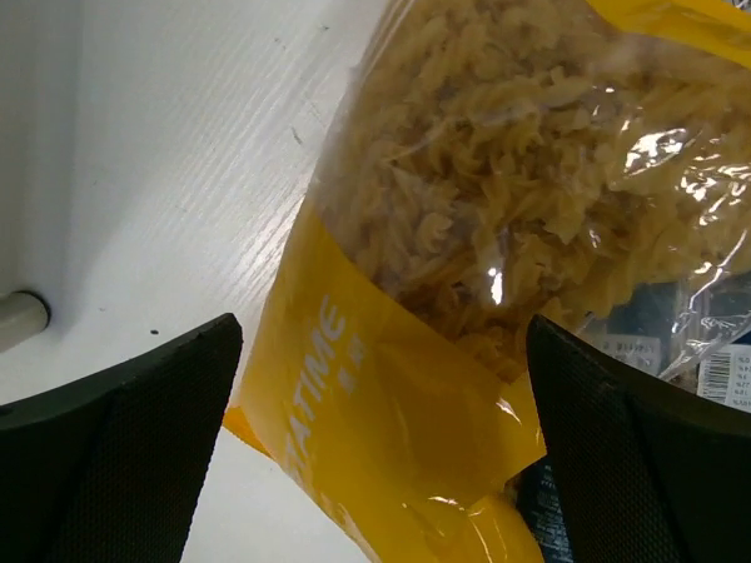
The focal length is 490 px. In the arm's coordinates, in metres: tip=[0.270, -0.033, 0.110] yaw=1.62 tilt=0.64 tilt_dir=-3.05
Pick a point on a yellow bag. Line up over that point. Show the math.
Yellow bag: pixel (482, 199)
Spot straight below the gripper: (381, 318)
Gap right in the image ≈ 0.031 m
Gap up in the image ≈ 0.035 m
Image right, in the arm's axes = (cos(yaw), sin(yaw)) = (cos(1.62), sin(1.62)) = (-0.049, 0.999)
Image up, in the arm's axes = (-sin(yaw), cos(yaw)) = (-0.999, -0.049)
Move = gap right × image right + gap up × image up = 0.031 × (-0.049, 0.999) + 0.035 × (-0.999, -0.049) = (-0.036, 0.029) m
New position = tip + move = (0.270, -0.033) + (-0.036, 0.029) = (0.234, -0.004) m
Distance to move = √((-0.036)² + 0.029²) = 0.046 m
Lined up before moving (within 0.02 m)? 0.046 ≥ 0.02, so no
